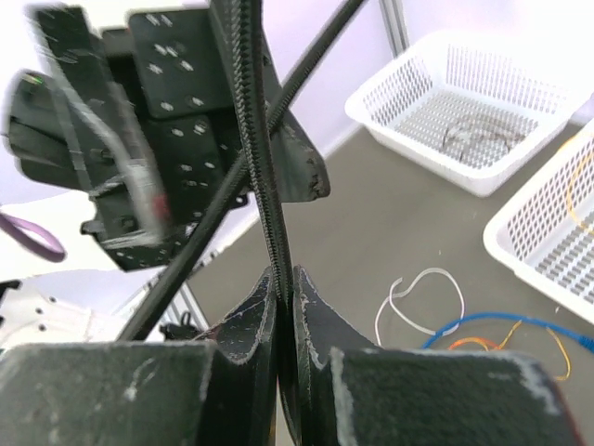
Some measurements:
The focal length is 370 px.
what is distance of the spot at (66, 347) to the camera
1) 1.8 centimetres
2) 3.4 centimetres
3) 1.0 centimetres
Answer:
2
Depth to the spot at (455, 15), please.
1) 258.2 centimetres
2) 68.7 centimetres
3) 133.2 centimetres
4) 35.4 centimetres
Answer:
2
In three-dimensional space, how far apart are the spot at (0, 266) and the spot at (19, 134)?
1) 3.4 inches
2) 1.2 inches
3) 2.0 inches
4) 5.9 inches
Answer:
4
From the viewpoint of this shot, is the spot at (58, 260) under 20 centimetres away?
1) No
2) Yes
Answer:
1
